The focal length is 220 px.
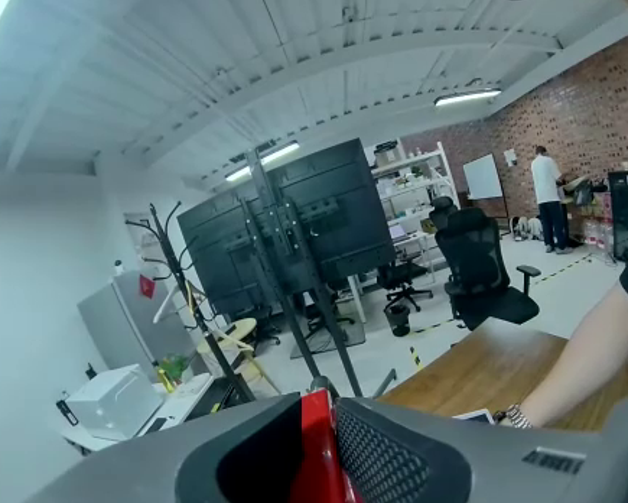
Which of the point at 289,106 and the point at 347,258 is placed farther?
the point at 289,106

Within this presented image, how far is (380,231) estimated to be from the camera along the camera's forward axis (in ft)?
3.76

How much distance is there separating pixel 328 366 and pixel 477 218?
1848mm

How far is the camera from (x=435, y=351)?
1561 millimetres

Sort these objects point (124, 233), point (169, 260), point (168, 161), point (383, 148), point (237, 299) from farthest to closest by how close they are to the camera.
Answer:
1. point (383, 148)
2. point (168, 161)
3. point (124, 233)
4. point (237, 299)
5. point (169, 260)

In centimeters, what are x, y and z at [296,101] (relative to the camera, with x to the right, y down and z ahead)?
(-22.6, -195.7, 260.9)

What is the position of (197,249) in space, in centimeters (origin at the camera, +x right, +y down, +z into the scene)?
(-72.6, -2.6, 127.3)

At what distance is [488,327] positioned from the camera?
2.196ft

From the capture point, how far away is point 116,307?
115.2cm

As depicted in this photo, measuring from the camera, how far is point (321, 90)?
2.51 metres

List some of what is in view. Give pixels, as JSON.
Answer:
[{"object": "red handle", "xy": [322, 499]}]

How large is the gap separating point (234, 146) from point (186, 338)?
108.71 inches

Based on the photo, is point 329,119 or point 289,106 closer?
point 289,106

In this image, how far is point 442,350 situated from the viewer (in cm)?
153.9

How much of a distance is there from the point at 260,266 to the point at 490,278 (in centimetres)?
167.2

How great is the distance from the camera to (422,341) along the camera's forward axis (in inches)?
69.50

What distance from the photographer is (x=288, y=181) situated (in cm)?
116.9

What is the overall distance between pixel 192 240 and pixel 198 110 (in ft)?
5.70
